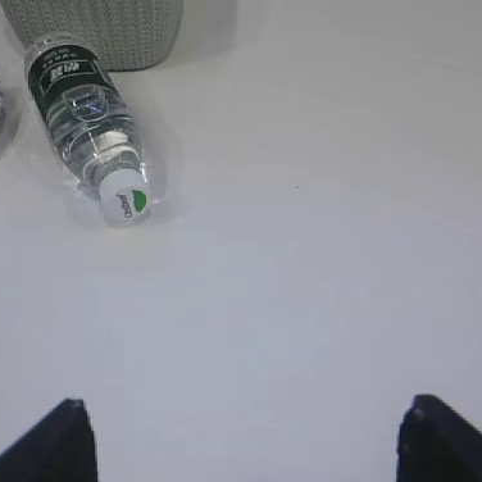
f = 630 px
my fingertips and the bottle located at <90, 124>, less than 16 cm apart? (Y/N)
N
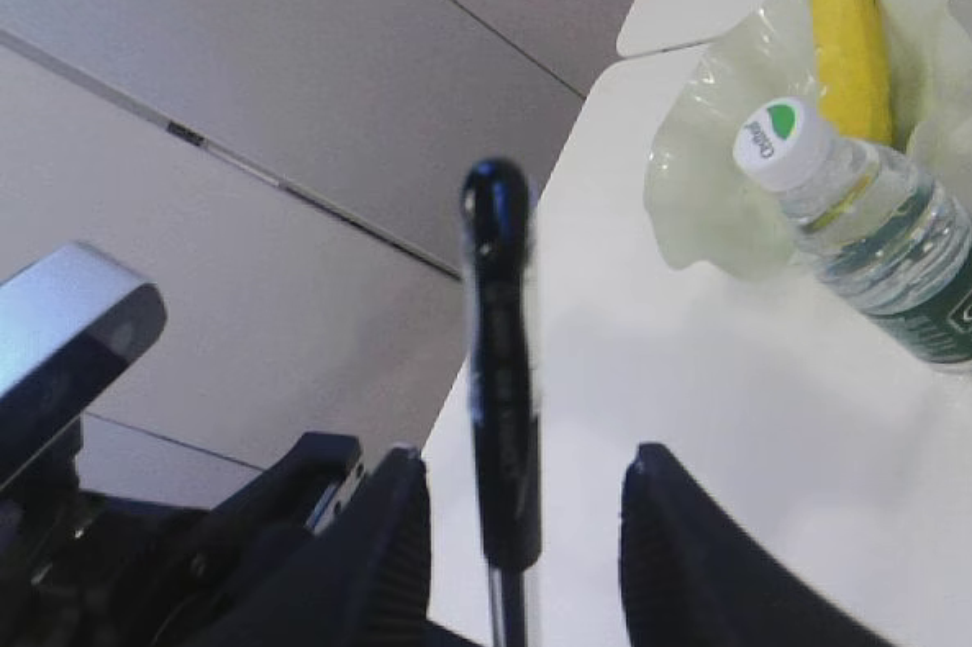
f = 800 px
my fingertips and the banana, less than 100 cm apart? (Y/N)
Y
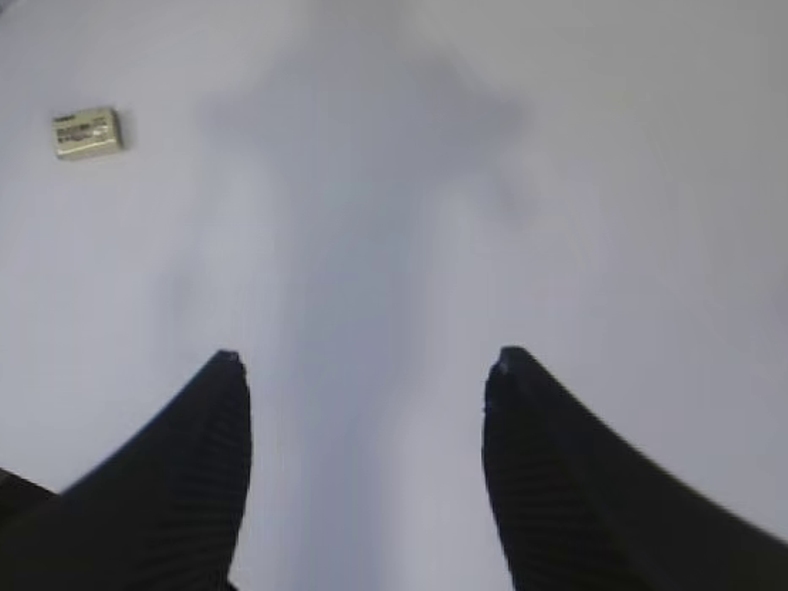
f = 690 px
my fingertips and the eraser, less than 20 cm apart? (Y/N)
N
